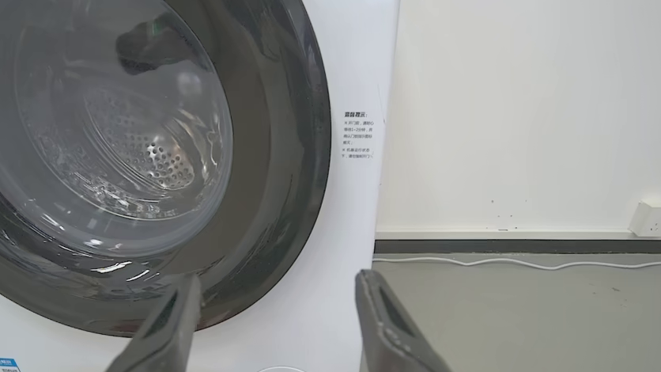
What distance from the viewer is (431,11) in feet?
2.565

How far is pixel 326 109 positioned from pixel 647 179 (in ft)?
2.958

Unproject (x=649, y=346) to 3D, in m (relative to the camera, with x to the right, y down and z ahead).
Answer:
(0.562, 0.284, 0.739)

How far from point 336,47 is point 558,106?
68.8 cm

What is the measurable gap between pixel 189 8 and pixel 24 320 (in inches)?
18.44

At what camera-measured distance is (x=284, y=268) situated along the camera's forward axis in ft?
1.322

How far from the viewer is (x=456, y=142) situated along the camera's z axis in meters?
0.904

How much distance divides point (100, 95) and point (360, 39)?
271mm

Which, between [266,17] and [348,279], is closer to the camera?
[266,17]

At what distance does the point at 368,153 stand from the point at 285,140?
0.308 feet

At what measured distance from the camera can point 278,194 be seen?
370 millimetres

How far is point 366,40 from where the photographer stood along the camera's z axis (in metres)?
0.358

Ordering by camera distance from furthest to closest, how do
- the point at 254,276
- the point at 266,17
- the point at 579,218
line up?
the point at 579,218 > the point at 254,276 > the point at 266,17

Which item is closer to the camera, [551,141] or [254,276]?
[254,276]

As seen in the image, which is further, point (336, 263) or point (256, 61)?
point (336, 263)

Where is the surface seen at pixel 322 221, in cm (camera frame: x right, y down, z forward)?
(-0.9, 3.9, 42.8)

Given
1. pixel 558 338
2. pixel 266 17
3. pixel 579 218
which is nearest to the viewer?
pixel 266 17

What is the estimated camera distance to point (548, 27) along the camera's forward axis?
0.806 m

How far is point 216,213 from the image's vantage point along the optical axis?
39.4 cm

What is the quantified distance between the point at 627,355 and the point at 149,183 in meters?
0.835

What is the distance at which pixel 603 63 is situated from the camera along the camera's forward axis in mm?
834

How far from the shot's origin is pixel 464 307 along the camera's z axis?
32.28 inches

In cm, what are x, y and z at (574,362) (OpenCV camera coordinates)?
(41.6, 30.3, 70.4)
